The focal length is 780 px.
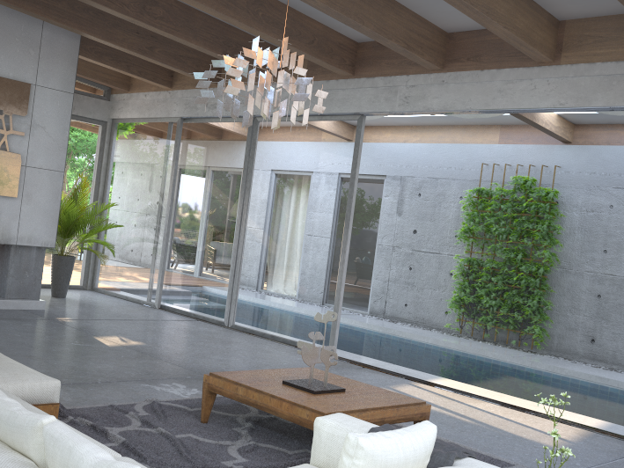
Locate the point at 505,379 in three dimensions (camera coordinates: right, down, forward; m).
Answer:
(2.24, 1.69, 9.17)

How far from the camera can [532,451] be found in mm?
5680

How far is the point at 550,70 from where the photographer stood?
7099 millimetres

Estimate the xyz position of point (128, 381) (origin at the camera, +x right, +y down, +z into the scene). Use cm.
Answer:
(-147, 119, 622)

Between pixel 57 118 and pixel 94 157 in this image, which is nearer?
pixel 57 118

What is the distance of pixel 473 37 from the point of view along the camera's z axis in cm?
768

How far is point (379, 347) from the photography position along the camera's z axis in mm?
10430

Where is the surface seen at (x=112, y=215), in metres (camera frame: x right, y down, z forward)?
(-3.11, -0.28, 12.02)

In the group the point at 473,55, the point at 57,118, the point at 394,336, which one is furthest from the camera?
the point at 394,336

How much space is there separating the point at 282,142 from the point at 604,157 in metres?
4.69

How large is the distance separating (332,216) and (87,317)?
3.20 m

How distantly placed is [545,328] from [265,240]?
4545mm

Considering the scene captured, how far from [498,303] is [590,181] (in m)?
2.18

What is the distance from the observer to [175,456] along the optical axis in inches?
174

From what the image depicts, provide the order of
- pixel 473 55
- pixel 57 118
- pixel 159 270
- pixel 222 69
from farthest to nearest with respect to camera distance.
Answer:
pixel 159 270
pixel 222 69
pixel 57 118
pixel 473 55

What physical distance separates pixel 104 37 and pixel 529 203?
21.3 feet

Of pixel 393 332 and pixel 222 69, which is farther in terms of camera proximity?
pixel 393 332

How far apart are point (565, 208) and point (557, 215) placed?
148 mm

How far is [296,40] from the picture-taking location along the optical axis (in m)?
8.01

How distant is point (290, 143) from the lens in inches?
375

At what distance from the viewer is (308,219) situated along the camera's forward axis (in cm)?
923

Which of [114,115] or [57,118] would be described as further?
[114,115]

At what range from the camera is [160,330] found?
9041 mm
